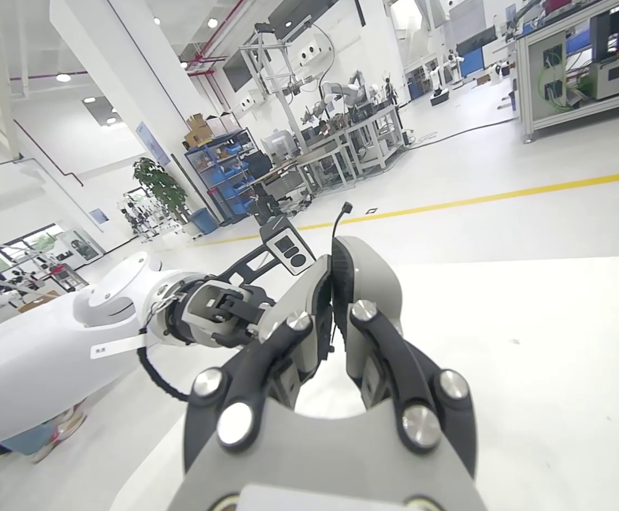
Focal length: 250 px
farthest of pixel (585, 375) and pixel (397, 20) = Pixel (397, 20).
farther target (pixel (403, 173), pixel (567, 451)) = Pixel (403, 173).
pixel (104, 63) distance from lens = 347 cm.
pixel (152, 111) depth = 377 cm.
